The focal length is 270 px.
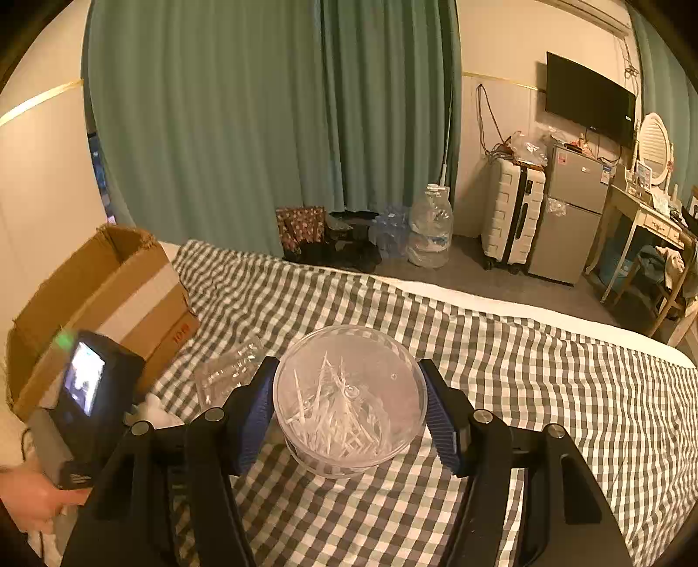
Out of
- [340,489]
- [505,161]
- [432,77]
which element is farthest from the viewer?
[432,77]

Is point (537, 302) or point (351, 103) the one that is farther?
point (351, 103)

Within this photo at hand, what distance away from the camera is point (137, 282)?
0.713 ft

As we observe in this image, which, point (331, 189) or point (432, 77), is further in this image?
point (331, 189)

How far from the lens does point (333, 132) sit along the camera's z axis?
161.2 cm

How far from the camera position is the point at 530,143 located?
102.0 cm

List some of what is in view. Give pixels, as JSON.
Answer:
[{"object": "open cardboard box", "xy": [109, 297]}, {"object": "clear plastic blister", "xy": [227, 371]}]

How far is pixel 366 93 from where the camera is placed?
1413 millimetres

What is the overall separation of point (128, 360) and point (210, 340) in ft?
0.57

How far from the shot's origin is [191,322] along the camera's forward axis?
12.24 inches

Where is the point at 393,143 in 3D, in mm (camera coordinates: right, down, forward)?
(300, -996, 1584)

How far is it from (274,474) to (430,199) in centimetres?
130.1

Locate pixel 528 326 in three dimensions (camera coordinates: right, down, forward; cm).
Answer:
(21.0, 3.9, 26.2)

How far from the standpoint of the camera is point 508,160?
1.08m

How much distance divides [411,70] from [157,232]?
1652 millimetres

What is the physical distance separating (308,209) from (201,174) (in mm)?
785

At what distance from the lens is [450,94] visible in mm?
1228

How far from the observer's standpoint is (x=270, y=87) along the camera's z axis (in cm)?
103.8
